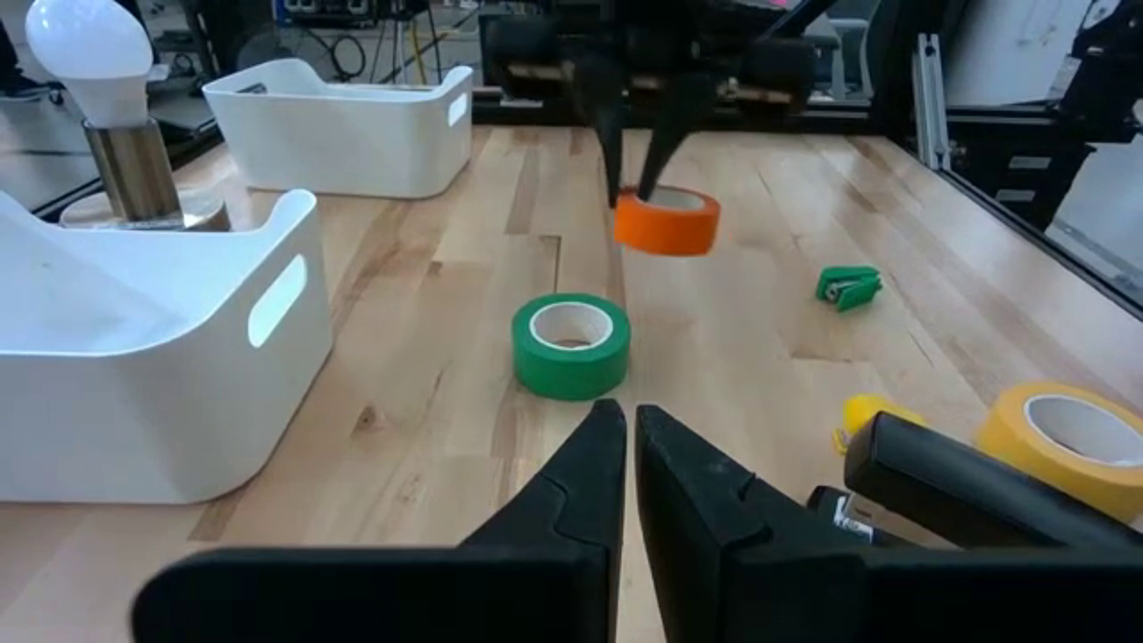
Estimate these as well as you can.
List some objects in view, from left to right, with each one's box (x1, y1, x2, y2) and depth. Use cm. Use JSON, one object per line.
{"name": "white plastic basket", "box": [0, 191, 332, 504], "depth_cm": 18.3}
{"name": "white light bulb", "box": [25, 0, 152, 129], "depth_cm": 34.0}
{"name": "metal lamp base", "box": [59, 189, 230, 232], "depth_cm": 41.8}
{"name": "white plastic basket", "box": [204, 59, 471, 198], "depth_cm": 45.2}
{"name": "green tape roll", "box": [513, 293, 630, 400], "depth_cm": 32.0}
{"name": "green plastic clip", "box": [816, 266, 882, 313], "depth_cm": 35.7}
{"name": "yellow plastic object", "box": [834, 395, 925, 455], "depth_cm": 25.7}
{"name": "yellow tape roll", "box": [975, 382, 1143, 523], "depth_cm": 25.2}

